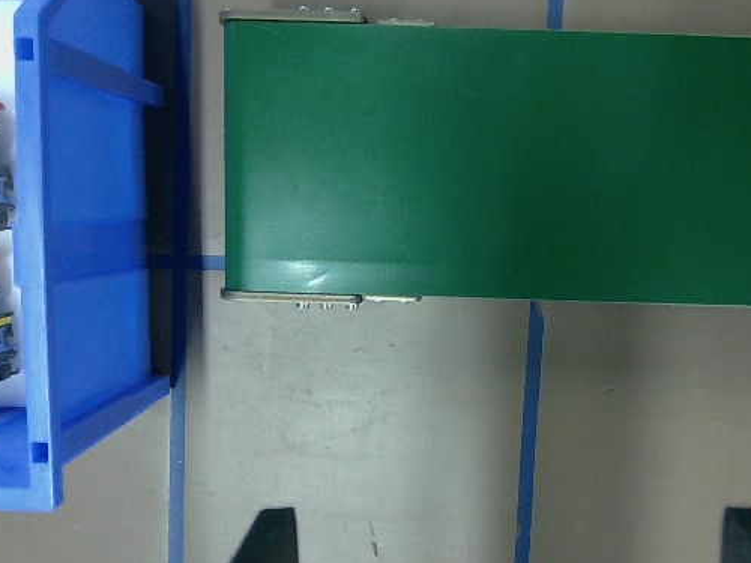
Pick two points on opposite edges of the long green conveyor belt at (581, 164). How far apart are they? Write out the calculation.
True span ≈ 14.8 cm
Edges: (578, 298), (585, 33)
Span in pixels = sqrt((585 - 578)^2 + (298 - 33)^2) = 265 px
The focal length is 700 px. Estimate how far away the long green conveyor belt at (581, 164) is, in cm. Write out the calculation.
Depth = focal length * true span / span in pixels = 700 * 14.8 / 265 = 39.1 cm
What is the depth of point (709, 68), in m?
0.39
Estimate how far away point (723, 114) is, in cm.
39.0
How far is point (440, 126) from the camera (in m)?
0.39
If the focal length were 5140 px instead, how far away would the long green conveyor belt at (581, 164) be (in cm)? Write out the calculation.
Depth = focal length * true span / span in pixels = 5140 * 14.8 / 265 = 287.1 cm
